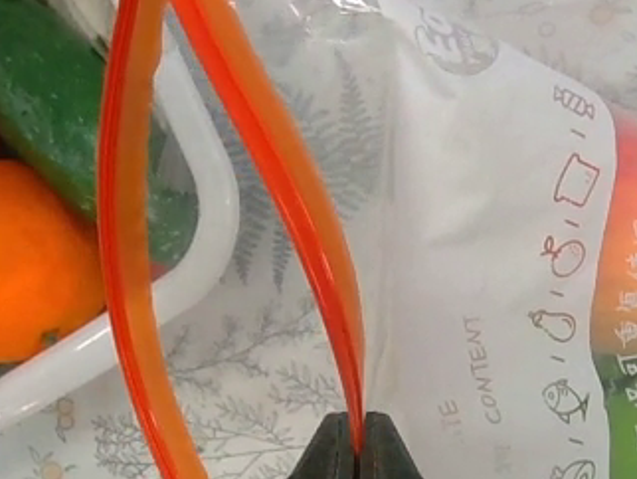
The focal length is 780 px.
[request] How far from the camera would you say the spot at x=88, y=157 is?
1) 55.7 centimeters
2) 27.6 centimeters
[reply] 2)
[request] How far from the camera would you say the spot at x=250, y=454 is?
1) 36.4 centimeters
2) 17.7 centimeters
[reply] 1)
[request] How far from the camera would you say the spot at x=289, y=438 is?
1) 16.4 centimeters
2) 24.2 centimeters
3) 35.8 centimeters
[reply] 3)
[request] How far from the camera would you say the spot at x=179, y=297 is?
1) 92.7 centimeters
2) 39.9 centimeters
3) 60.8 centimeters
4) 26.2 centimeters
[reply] 4)
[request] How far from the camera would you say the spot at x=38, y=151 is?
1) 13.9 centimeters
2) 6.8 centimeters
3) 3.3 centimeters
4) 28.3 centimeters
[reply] 4)
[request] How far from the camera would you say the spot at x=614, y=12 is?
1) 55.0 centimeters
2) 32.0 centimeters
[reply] 2)
